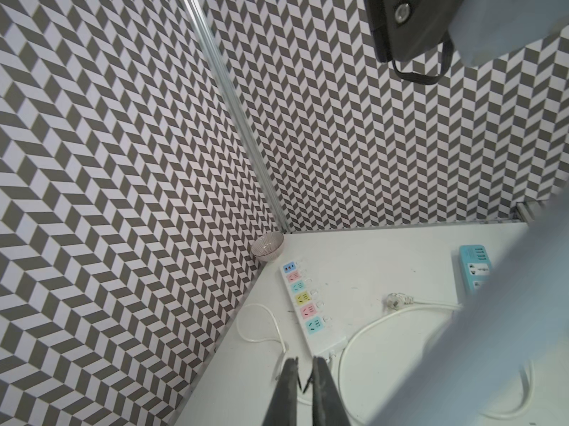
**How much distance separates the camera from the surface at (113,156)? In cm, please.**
44.0 centimetres

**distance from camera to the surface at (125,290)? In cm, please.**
44.2 centimetres

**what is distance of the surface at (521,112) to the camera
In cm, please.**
50.6 centimetres

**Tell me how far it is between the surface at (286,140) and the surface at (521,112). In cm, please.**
54.8 centimetres

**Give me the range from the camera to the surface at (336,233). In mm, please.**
758 millimetres

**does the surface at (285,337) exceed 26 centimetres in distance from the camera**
yes

